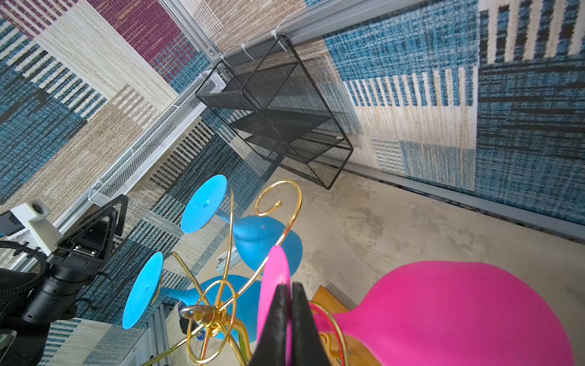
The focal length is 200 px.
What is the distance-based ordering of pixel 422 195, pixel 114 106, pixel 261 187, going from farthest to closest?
pixel 261 187 → pixel 114 106 → pixel 422 195

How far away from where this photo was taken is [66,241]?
1.055ft

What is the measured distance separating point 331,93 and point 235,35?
11.09 inches

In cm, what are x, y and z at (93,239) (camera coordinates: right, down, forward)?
(-32.4, 9.1, 33.9)

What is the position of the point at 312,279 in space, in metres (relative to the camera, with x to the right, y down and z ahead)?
(0.055, 0.219, 0.489)

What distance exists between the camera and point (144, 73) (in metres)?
0.577

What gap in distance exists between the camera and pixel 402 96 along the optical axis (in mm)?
361

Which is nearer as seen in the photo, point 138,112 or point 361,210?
point 361,210

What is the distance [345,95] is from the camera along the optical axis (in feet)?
1.464

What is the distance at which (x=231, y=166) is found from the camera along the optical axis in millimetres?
793

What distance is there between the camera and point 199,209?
0.834 feet

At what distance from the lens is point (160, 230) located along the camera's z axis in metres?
0.707

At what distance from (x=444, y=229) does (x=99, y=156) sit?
85.4cm

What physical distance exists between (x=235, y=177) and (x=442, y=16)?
715mm

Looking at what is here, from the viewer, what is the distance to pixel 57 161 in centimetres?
51.9

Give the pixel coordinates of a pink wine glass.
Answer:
[443,310]

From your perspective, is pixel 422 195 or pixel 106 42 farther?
pixel 106 42
